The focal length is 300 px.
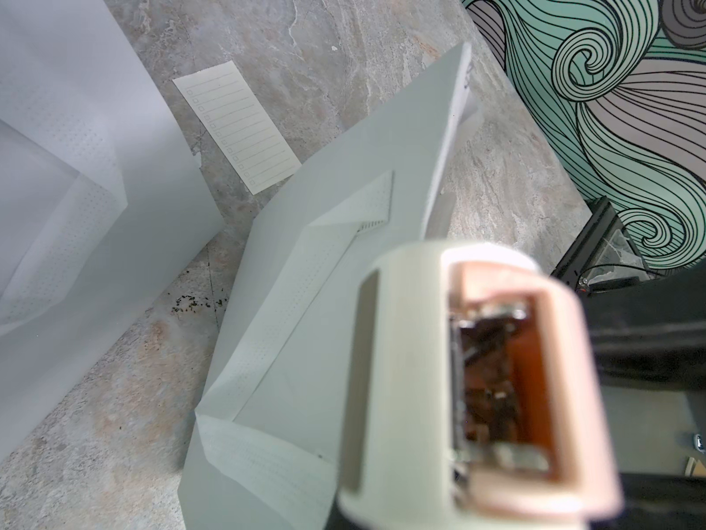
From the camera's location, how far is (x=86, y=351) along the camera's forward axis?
0.765ft

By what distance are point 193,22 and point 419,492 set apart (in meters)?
0.46

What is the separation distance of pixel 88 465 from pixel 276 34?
1.488ft

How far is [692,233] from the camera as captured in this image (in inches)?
20.26

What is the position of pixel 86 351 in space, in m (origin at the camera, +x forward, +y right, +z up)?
(0.233, -0.197, -0.061)

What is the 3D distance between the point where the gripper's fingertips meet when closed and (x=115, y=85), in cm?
18.5

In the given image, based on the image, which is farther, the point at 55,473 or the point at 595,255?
the point at 595,255

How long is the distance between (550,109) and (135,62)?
691 millimetres

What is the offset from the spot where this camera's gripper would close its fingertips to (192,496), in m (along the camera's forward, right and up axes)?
(0.125, -0.121, -0.104)

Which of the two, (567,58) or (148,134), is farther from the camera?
(567,58)

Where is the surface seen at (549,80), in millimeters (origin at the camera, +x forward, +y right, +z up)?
(557, 383, 335)

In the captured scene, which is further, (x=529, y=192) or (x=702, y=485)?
(x=529, y=192)

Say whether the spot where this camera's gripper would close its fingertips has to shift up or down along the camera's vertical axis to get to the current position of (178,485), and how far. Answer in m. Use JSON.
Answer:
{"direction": "down", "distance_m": 0.124}

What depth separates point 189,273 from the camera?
0.30 m

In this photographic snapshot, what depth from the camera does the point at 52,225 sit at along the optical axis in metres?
0.15

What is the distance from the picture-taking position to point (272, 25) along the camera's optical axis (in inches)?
15.10

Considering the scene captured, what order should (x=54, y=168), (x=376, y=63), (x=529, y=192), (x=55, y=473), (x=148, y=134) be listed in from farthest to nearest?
(x=529, y=192), (x=376, y=63), (x=55, y=473), (x=148, y=134), (x=54, y=168)

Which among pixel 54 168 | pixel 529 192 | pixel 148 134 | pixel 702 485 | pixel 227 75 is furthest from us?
pixel 529 192

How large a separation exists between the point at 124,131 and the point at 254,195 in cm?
17.3

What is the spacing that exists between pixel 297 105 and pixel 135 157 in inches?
9.62

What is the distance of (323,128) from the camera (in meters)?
0.38

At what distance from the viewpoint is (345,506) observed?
4.2 centimetres

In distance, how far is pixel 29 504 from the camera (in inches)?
9.08

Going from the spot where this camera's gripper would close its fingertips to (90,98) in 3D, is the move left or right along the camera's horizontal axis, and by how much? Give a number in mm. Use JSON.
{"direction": "left", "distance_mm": 122}

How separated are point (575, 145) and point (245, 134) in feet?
2.06

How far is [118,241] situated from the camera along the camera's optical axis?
0.616ft

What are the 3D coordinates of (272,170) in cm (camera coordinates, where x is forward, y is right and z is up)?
(34.3, -9.0, 9.9)
